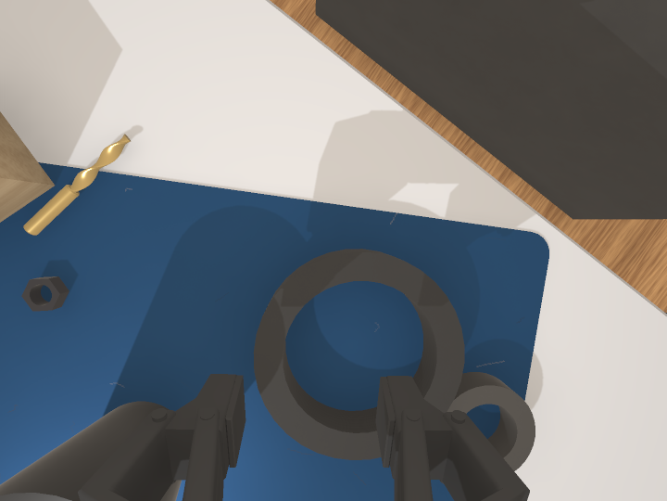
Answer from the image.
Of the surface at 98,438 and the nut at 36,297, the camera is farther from the nut at 36,297.
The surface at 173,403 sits 22 centimeters from the camera.
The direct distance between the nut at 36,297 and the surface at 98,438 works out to 8 centimeters.
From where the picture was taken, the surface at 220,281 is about 22 centimeters away.
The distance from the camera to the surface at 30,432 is 22 centimeters.
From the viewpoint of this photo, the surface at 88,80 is 21 centimeters away.
